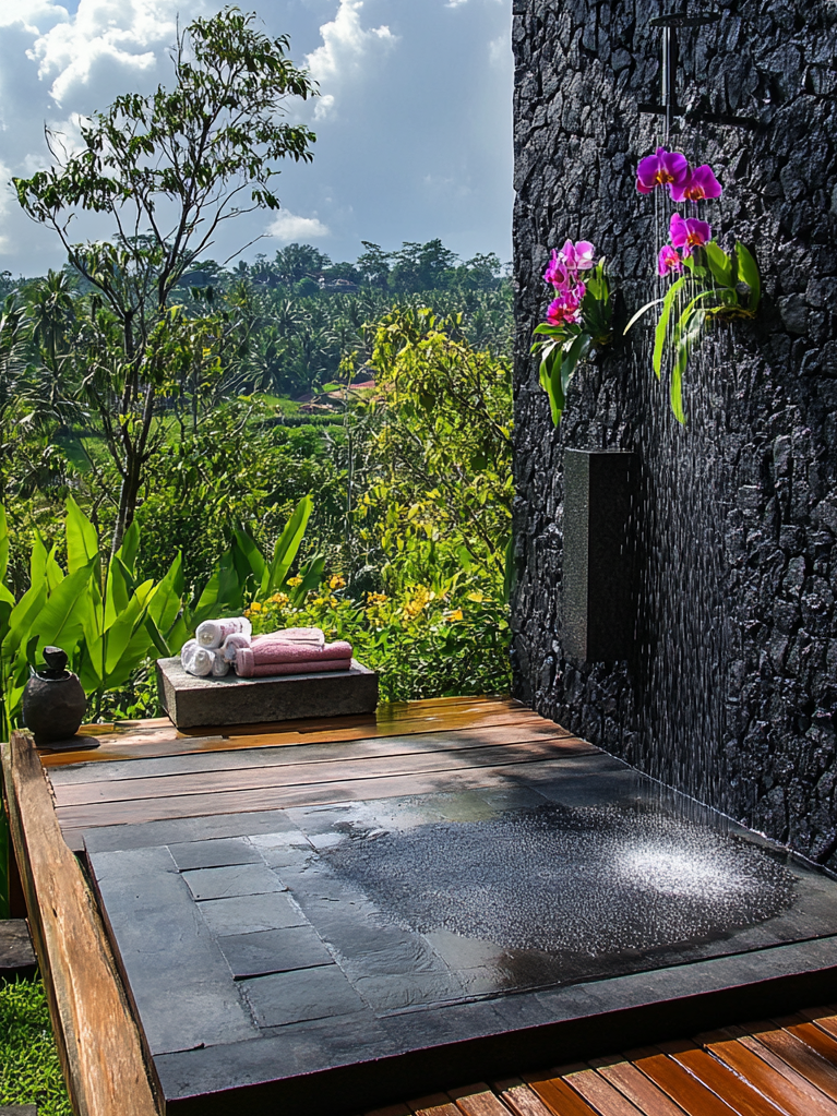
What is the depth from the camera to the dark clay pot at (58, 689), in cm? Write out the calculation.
Opposite edges: (49, 645), (49, 744)
True size across the view ≈ 31.7 cm
Size in the image = 744 - 645 = 99 px
Focal length ≈ 1070 px
Depth = focal length · true size / size in the image = 1070 · 31.7 / 99 = 342.6 cm
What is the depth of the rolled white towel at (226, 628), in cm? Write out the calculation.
Opposite edges: (195, 636), (251, 630)
True size across the view ≈ 19.6 cm
Size in the image = √((251 - 195)² + (636 - 630)²) = 56 px
Depth = focal length · true size / size in the image = 1070 · 19.6 / 56 = 374.5 cm
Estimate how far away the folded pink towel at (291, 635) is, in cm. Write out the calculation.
Opposite edges: (251, 638), (325, 637)
True size across the view ≈ 26.2 cm
Size in the image = √((325 - 251)² + (638 - 637)²) = 74 px
Depth = focal length · true size / size in the image = 1070 · 26.2 / 74 = 378.8 cm
